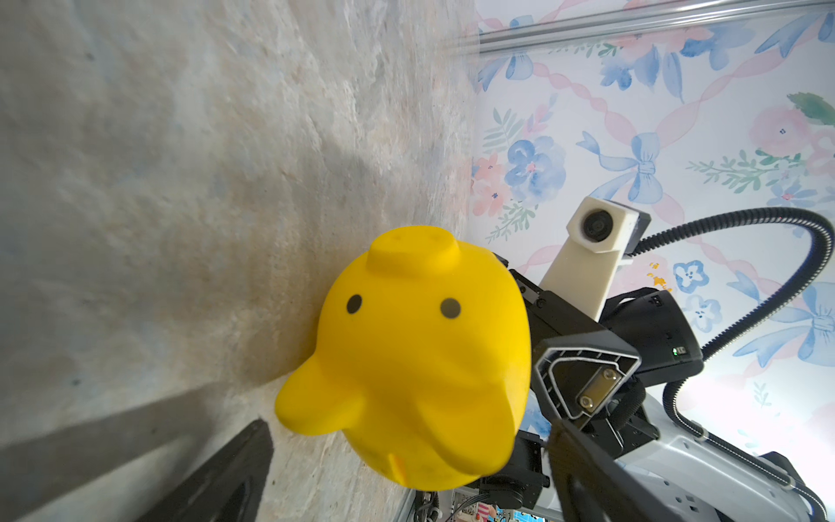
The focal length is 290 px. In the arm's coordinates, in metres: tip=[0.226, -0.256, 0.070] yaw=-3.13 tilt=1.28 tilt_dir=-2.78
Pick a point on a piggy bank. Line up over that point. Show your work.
Piggy bank: at (413, 376)
Where the gripper would land: (391, 427)
Error right in the picture ≈ -0.001 m
Error up in the picture ≈ 0.018 m
Picture right, in the arm's axes = (cos(yaw), sin(yaw)) = (cos(-3.13), sin(-3.13)) = (-1.000, -0.012)
Picture up, in the arm's axes = (-sin(yaw), cos(yaw)) = (0.012, -1.000)
Move = error right × picture right + error up × picture up = -0.001 × (-1.000, -0.012) + 0.018 × (0.012, -1.000) = (0.001, -0.018) m
Goal = tip + move = (0.226, -0.256) + (0.001, -0.018) = (0.227, -0.274) m
Distance to move = √(0.001² + (-0.018)²) = 0.018 m
Already lined up (within 0.02 m)? 0.018 < 0.02, so yes
